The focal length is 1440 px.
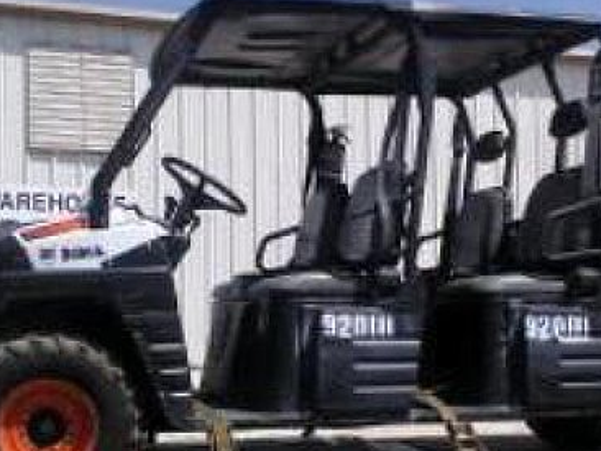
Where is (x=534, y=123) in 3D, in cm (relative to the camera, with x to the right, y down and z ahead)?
(285, -124, 1748)

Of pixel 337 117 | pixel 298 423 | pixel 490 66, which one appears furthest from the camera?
pixel 337 117

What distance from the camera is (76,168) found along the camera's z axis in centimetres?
1639

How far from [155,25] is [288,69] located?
30.6 ft

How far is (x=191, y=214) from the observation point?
21.9ft

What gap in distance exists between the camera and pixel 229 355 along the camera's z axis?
6.47m

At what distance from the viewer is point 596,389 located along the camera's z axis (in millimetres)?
6335

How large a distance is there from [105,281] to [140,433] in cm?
63

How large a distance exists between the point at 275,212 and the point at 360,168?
134cm

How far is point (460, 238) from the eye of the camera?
729 centimetres

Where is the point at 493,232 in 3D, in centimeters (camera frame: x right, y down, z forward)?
(96, 3, 713)

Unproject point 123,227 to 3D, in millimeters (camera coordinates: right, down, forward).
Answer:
(-739, 7, 6045)

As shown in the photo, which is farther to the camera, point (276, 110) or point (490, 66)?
point (276, 110)

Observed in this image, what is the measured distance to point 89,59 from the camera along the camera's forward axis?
53.3 ft

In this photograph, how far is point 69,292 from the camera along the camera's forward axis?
582 centimetres

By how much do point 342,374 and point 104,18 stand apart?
1100 centimetres

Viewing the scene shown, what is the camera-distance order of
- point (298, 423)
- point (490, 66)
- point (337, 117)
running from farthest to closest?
point (337, 117) → point (490, 66) → point (298, 423)

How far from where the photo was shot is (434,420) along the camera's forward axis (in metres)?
6.08

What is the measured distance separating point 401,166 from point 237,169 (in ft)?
34.5

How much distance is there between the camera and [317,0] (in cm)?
607

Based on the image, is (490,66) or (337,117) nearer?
(490,66)

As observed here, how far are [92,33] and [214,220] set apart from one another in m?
2.54

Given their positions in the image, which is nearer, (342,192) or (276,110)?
(342,192)
